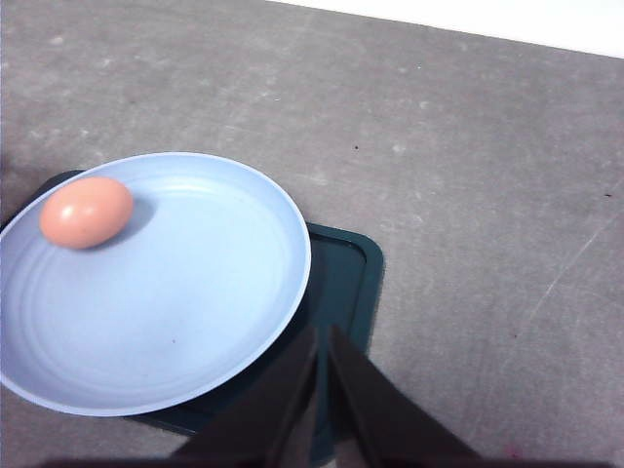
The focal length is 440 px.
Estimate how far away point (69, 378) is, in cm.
24.4
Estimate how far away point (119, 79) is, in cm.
46.4
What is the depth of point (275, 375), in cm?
9.2
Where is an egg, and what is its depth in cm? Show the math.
Pixel: (86, 210)
Opposite edges: (71, 182), (101, 242)
Size in pixels = √((101 - 71)² + (242 - 182)²) = 67 px
Real size ≈ 4.3 cm
Distance from the camera = focal length · real size / size in pixels = 440 · 4.3 / 67 = 28.2 cm
